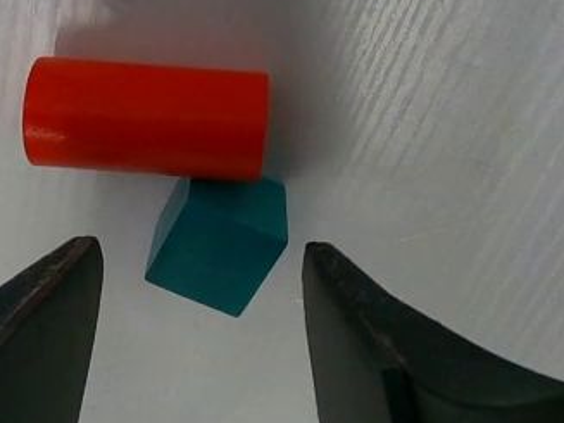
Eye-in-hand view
Prompt: select one, left or right: which side of the small teal cube @ (221, 233) is the red cylinder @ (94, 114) on in the picture?
a: right b: left
Response: b

Prompt: Is the red cylinder over 40 mm wide?
a: No b: Yes
Response: a

Prompt: I need the image direction: is the red cylinder up or down from the small teal cube @ (221, 233) in this shot?
a: down b: up
Response: b

